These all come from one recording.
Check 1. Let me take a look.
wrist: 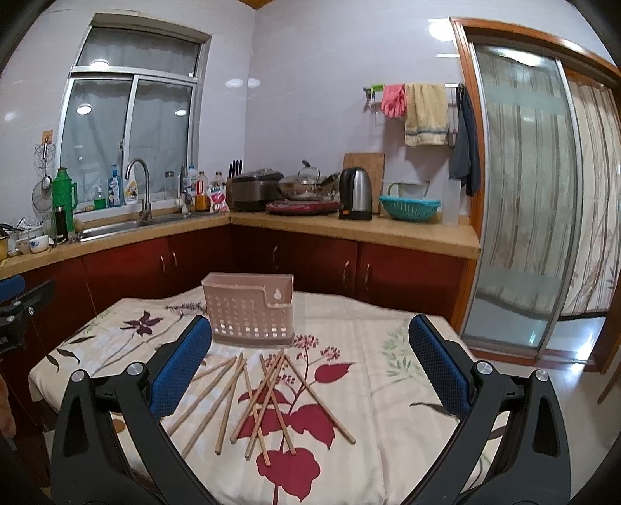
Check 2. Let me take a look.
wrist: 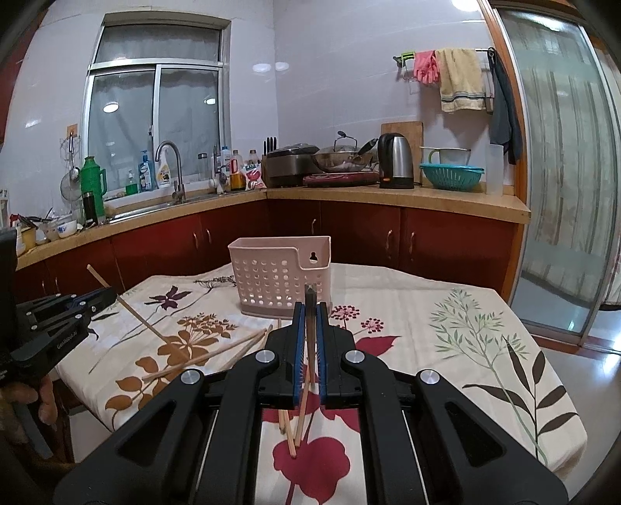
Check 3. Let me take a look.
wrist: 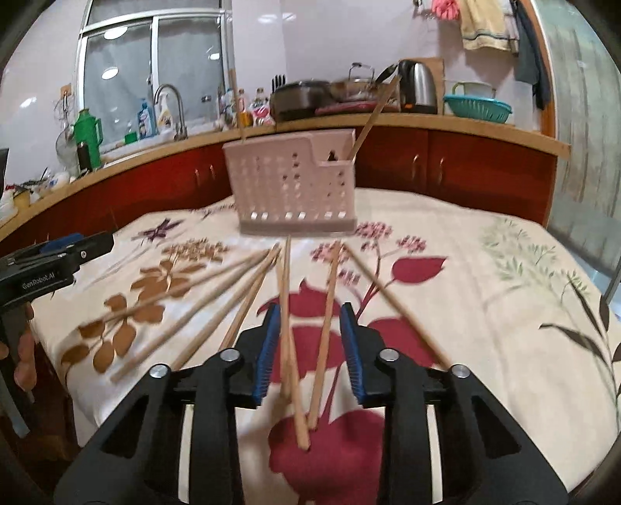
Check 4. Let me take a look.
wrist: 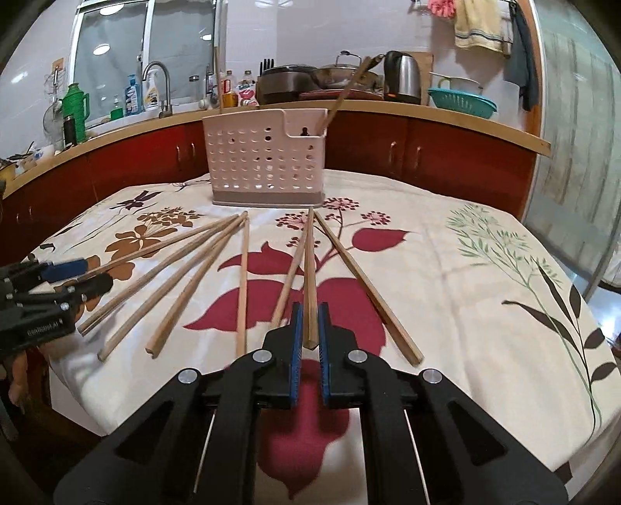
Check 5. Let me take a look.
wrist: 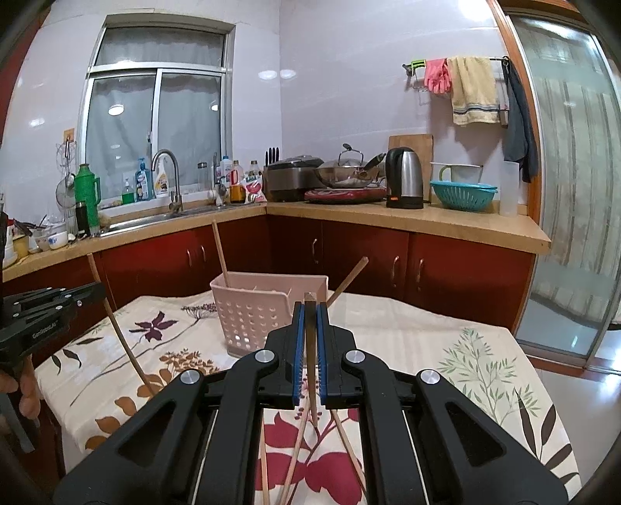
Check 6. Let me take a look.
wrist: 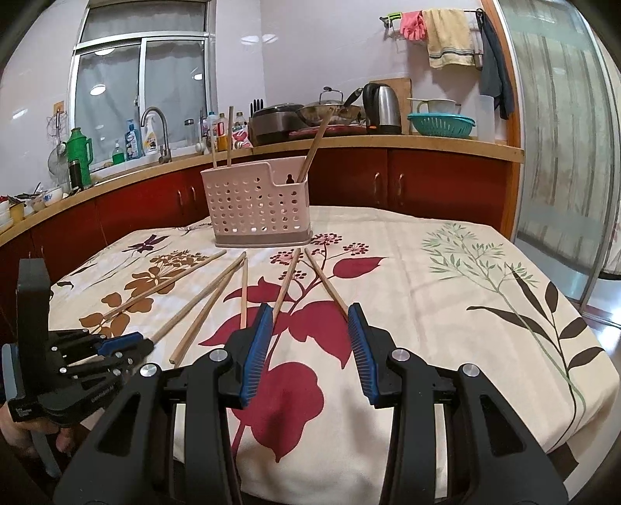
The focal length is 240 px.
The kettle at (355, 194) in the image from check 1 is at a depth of 964 mm.
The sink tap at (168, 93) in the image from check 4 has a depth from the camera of 935 mm.
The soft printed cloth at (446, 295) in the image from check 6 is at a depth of 247 mm.
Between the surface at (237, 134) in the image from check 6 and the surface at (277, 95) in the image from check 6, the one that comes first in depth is the surface at (237, 134) in the image from check 6.
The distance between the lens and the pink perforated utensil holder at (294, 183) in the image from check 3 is 313 mm.
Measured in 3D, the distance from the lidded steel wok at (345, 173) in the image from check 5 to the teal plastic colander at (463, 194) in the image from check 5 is 516 mm.
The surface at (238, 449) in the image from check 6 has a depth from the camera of 112 mm.
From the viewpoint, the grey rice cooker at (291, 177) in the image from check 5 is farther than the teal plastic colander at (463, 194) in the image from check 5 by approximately 447 mm.
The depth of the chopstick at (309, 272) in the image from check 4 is 203 mm.
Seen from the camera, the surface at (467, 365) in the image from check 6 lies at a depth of 66 mm.
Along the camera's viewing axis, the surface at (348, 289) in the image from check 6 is 283 mm out.
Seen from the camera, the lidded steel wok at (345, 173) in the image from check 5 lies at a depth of 1017 mm.
